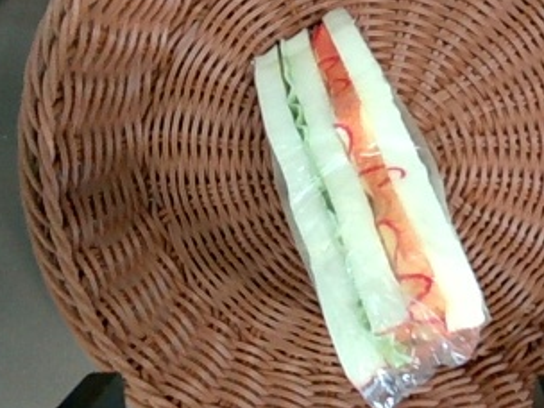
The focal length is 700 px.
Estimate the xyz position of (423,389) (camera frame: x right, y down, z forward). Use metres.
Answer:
(0.072, 0.089, 0.330)

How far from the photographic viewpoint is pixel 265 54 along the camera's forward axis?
299 millimetres

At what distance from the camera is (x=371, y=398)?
0.717ft

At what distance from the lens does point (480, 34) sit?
0.294 m

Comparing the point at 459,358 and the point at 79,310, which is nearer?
the point at 459,358

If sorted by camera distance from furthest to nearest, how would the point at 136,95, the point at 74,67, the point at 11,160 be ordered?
1. the point at 11,160
2. the point at 136,95
3. the point at 74,67

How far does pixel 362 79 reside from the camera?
264 millimetres

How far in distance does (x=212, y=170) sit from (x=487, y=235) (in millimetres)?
131

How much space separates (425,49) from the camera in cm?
29.9

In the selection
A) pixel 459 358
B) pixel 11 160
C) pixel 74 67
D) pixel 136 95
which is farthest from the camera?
pixel 11 160

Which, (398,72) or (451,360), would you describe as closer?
(451,360)

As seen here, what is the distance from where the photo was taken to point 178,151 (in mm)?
329

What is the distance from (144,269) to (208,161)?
0.056m

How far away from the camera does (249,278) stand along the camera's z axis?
336 mm

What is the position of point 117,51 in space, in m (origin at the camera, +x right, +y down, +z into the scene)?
(-0.064, -0.065, 0.303)

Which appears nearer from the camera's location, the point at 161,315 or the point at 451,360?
the point at 451,360

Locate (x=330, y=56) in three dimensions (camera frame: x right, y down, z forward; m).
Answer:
(0.023, -0.059, 0.277)

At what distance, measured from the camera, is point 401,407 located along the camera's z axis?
32.5 cm

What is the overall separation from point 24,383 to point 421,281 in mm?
241

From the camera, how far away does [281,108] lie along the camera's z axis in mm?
278

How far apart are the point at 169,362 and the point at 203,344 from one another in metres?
0.019

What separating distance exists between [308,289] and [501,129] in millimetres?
116

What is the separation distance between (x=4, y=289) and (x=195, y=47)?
15.5 cm
